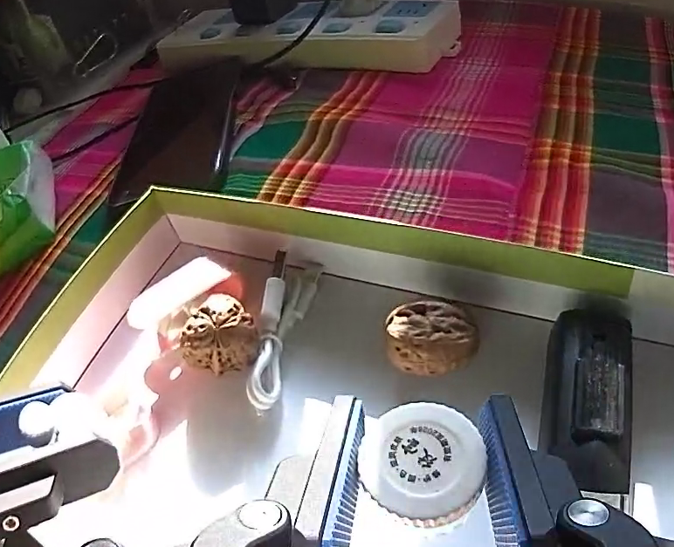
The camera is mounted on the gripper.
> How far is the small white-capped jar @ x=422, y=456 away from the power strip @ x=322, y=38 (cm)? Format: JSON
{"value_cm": 31}
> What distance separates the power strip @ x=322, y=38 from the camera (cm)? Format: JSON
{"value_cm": 35}
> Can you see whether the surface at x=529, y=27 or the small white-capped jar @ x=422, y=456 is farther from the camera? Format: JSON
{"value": "surface at x=529, y=27"}
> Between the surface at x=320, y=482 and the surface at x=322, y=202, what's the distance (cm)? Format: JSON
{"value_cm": 18}
